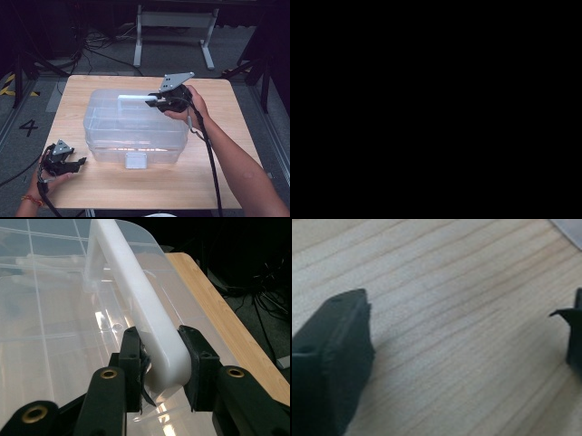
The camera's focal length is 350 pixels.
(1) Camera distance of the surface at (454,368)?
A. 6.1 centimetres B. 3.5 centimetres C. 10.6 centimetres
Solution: C
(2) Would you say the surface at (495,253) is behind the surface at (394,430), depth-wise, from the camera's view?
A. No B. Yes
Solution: B
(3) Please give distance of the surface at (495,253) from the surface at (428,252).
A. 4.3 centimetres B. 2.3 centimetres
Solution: B
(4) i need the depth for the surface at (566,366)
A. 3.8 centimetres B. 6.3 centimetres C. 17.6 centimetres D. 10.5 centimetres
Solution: D
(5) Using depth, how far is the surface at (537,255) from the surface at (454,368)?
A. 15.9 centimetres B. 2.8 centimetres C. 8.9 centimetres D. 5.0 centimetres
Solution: D
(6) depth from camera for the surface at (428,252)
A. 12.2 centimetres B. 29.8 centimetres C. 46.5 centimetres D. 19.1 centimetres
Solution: A
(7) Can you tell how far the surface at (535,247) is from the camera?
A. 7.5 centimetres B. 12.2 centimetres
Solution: B
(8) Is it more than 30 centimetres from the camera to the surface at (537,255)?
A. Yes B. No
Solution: B
